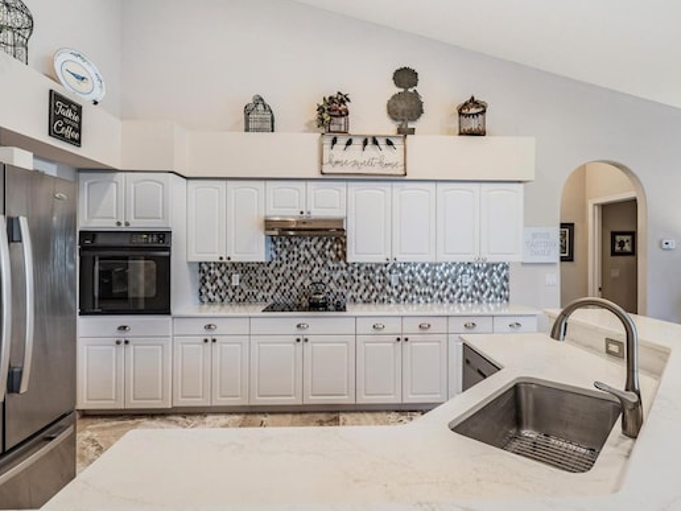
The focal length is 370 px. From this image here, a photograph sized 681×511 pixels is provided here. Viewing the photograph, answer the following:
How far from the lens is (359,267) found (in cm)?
372

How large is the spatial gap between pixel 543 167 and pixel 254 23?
3.19 meters

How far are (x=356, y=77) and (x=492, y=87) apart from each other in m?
1.37

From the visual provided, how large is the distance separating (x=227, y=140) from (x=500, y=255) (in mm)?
2695

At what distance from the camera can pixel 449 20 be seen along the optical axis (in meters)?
3.32

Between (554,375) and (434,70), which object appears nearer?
(554,375)

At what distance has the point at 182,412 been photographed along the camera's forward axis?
10.6ft

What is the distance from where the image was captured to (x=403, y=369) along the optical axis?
10.5 ft

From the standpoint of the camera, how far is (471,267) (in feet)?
12.2

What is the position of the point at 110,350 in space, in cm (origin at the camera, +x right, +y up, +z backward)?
(-190, -79, -318)

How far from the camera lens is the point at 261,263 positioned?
373 cm

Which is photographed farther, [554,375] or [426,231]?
[426,231]

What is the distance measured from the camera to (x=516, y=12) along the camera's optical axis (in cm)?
299

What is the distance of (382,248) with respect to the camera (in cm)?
343

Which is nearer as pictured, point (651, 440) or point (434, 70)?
point (651, 440)

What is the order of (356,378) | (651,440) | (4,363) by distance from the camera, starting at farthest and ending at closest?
(356,378) > (4,363) > (651,440)

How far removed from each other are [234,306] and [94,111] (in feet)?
6.19

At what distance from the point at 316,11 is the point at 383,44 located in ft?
2.38

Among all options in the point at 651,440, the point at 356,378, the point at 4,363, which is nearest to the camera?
the point at 651,440

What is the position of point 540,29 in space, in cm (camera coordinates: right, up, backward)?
(170, 192, -312)

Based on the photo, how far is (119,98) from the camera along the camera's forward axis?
370 centimetres

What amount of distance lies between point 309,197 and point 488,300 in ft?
6.72

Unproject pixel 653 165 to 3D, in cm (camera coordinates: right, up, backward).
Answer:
(320, 91, -369)
